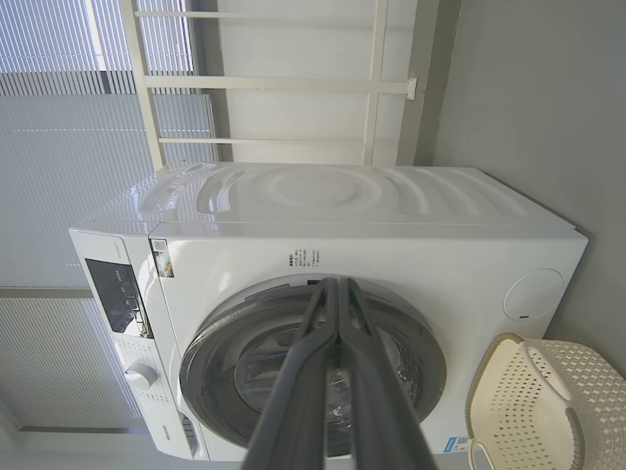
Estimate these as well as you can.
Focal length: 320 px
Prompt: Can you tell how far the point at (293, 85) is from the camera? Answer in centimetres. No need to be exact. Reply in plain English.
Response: In this image, the depth of the point at (293, 85) is roughly 113 centimetres.

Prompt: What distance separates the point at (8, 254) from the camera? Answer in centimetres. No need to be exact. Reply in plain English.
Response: The estimated depth of the point at (8, 254) from the camera is 153 centimetres.

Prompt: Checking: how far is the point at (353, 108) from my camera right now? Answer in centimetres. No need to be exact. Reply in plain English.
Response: The point at (353, 108) lies at roughly 119 centimetres from the camera.

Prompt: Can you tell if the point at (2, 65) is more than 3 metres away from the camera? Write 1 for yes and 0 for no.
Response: 0

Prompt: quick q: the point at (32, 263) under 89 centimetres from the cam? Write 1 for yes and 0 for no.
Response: 0

